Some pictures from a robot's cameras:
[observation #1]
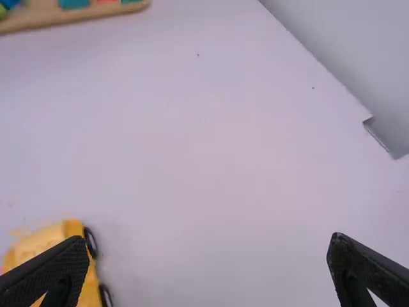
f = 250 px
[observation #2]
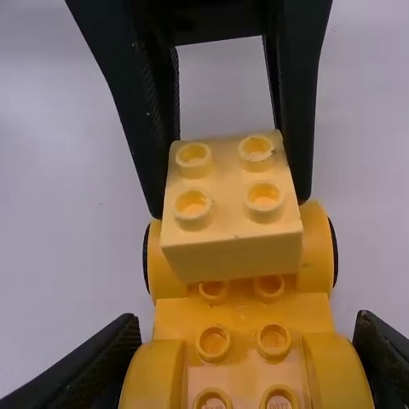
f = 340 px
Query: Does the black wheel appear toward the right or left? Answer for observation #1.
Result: Left
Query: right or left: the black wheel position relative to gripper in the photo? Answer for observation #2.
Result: Right
